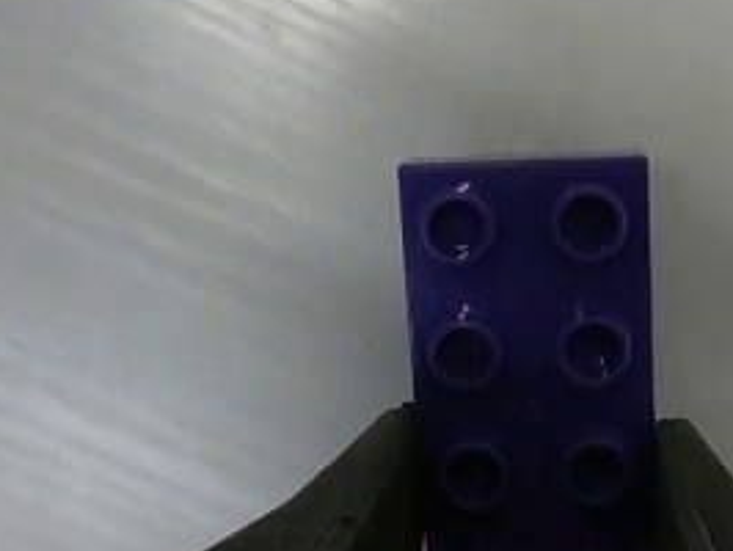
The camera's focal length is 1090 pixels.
Q1. Say the depth of the spot at pixel x=491, y=221. (Unit: cm)
A1. The depth is 12.8 cm.

Q2. What's the depth of the spot at pixel x=152, y=67 in this frame? (Unit: cm)
A2. Roughly 15.7 cm from the viewpoint.

Q3. Compared with the spot at pixel x=152, y=48, is the spot at pixel x=489, y=502 farther from the camera? Return a boolean.
A3. false

Q4. Which is more close to camera, the spot at pixel x=522, y=348 or the spot at pixel x=103, y=398?
A4. The spot at pixel x=522, y=348, I think.

Q5. Give me the depth of the spot at pixel x=632, y=208. (Unit: cm)
A5. That's 12.8 cm.

